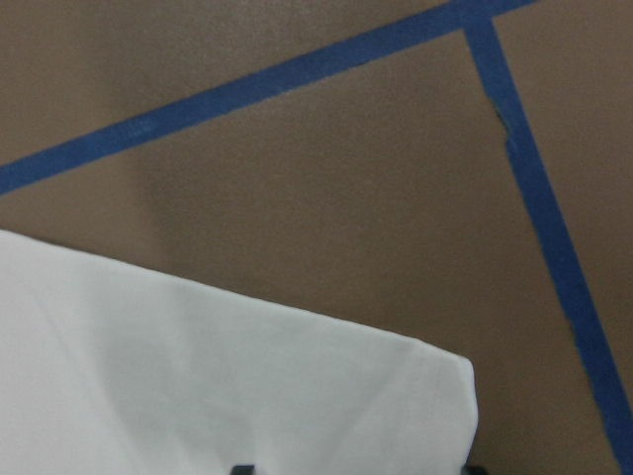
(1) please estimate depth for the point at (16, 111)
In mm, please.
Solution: 167mm
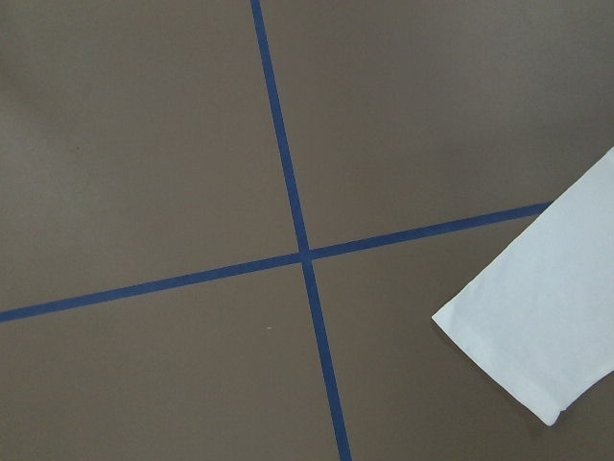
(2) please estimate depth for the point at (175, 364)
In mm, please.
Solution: 407mm
